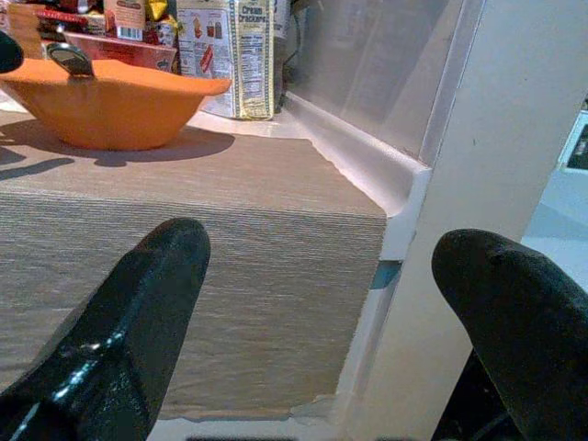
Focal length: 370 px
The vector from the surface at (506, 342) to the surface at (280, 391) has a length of 28.6 cm.
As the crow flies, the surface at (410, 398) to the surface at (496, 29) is 31.5 cm.
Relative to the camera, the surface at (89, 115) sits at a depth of 26.3 cm.
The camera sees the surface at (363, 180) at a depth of 30.8 cm.
